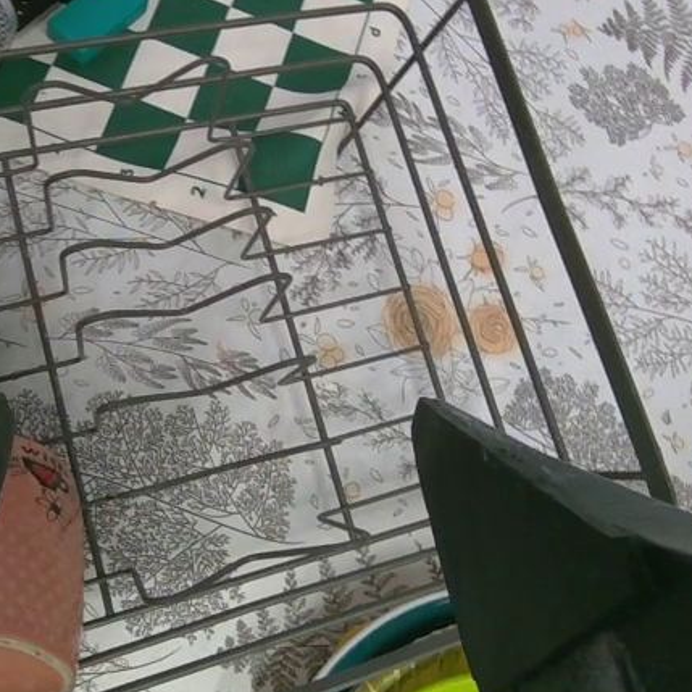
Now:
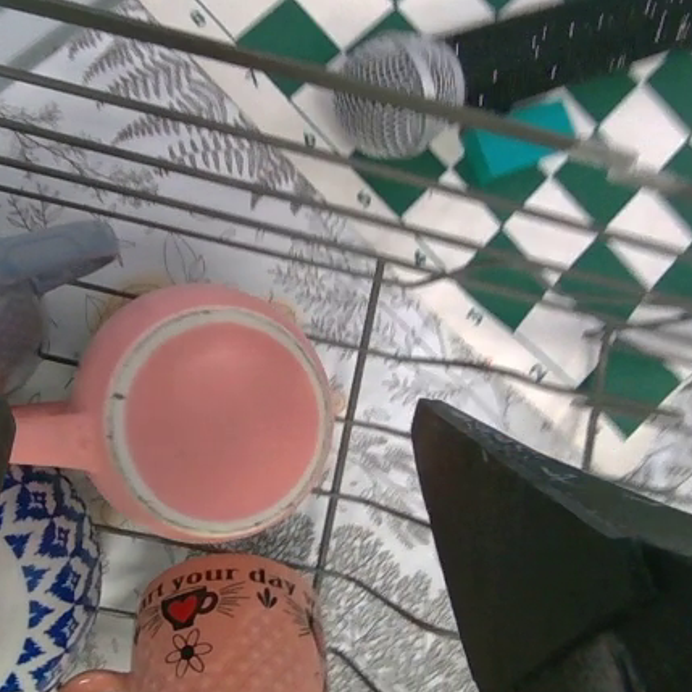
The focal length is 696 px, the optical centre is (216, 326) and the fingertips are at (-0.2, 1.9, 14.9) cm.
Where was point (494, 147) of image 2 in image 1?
[74, 26]
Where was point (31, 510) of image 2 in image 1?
out of view
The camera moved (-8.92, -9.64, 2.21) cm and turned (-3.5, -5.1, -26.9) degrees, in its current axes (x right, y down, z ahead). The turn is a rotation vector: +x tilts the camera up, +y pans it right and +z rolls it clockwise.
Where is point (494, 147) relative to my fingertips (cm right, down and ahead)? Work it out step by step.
Match in image 1: (74, 26)
Lens distortion: small
Without the rotation = (74, 26) rotated by (3.5, 5.1, 26.9) degrees = (296, -41)
Shift in x = 296 - 494 = -198 px
Pixels from centre = 296 - 216 = 80 px
Depth = (focal length × move right - pixels from centre × move ahead) / shift = (696 × (-8.92) - 80 × 2.21) / (-198) = (-6208.32 - 176.8) / (-198) = -6385.12 / (-198) = 32.2 cm
Right of the camera = (x - centre x) × depth / focal length = (494 - 216) × 32.2 / 696 = 12.9 cm
Down from the camera = (y - centre y) × depth / focal length = (147 - 326) × 32.2 / 696 = -8.3 cm
From the fingertips = (right, down, depth) - fingertips = (12.9, -8.3, 32.2) - (-0.2, 1.9, 14.9) = (13.1, -10.2, 17.3) cm
Would closing now pinch that exact spot? no
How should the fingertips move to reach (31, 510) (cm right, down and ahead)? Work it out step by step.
Match in image 1: out of view, so can't triangulate
Estimated depth ≈ 22.9 cm
Right of the camera = (x - centre x) × depth / focal length = (31 - 216) × 22.9 / 696 = -6.1 cm
Down from the camera = (y - centre y) × depth / focal length = (510 - 326) × 22.9 / 696 = 6.1 cm
From the fingertips = (right, down, depth) - fingertips = (-6.1, 6.1, 22.9) - (-0.2, 1.9, 14.9) = (-5.9, 4.2, 8.0) cm
Would closing now pinch that exact spot? no
